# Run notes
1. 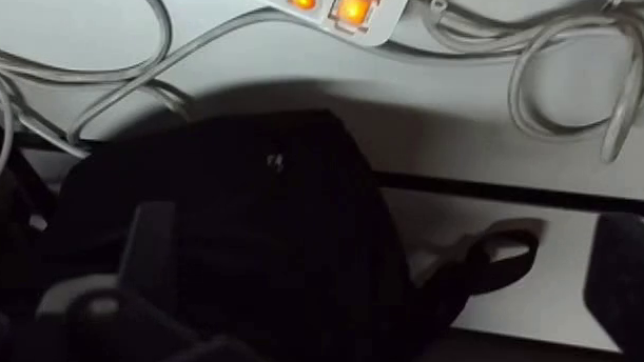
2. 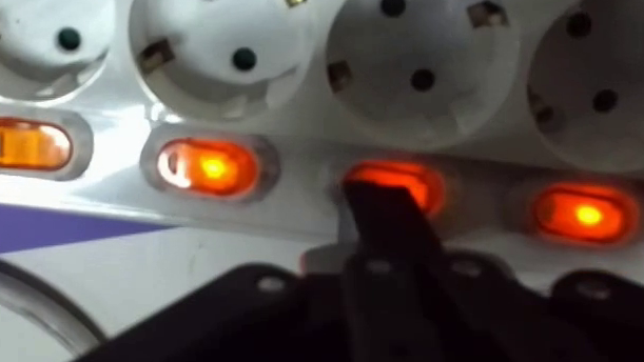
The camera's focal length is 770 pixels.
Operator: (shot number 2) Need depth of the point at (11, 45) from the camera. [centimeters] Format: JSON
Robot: {"value_cm": 18}
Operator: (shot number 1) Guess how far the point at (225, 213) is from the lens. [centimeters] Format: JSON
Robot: {"value_cm": 57}
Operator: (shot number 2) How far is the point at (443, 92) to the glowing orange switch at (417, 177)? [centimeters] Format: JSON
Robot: {"value_cm": 2}
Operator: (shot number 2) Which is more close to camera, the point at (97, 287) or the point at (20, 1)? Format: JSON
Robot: {"value": "point at (20, 1)"}
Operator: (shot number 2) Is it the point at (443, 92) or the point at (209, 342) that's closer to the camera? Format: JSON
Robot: {"value": "point at (209, 342)"}
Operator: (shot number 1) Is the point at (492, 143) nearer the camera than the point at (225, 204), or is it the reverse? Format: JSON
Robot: {"value": "point at (225, 204)"}
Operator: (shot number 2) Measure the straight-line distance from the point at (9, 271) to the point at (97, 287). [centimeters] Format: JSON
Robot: {"value_cm": 3}
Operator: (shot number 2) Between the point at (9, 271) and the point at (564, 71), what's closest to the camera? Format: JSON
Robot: {"value": "point at (564, 71)"}
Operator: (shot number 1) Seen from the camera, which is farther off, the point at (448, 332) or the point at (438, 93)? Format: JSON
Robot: {"value": "point at (448, 332)"}
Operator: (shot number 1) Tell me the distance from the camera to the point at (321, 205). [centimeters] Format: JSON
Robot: {"value_cm": 60}
